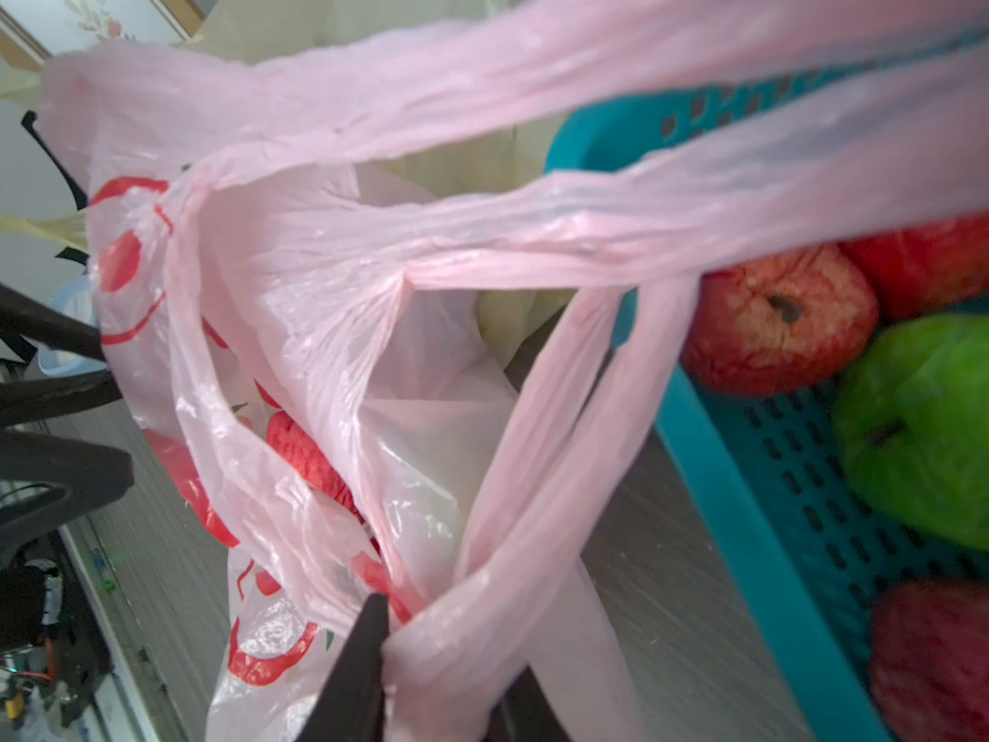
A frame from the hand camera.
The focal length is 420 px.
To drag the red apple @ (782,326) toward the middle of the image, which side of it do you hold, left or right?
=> left
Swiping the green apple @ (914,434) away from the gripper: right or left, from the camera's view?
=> right
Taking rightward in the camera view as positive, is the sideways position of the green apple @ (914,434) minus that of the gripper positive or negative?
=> positive
